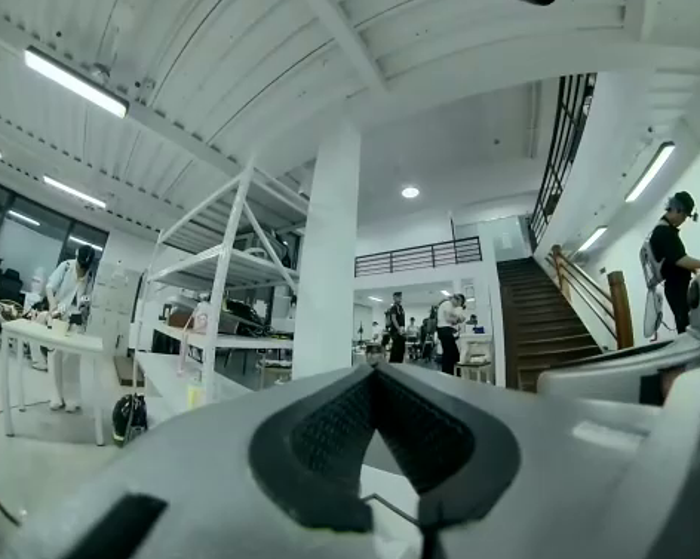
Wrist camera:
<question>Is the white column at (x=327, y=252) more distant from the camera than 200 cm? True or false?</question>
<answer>False</answer>
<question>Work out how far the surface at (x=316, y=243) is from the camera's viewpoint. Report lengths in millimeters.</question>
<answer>Around 1225 mm</answer>
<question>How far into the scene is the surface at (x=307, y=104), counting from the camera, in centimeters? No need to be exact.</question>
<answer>Around 155 cm</answer>
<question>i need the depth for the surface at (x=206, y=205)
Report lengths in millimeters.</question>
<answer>Around 1300 mm</answer>
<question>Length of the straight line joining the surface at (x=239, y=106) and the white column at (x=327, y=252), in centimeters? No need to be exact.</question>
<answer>Around 166 cm</answer>
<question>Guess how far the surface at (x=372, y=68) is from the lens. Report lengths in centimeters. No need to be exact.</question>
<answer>Around 108 cm</answer>
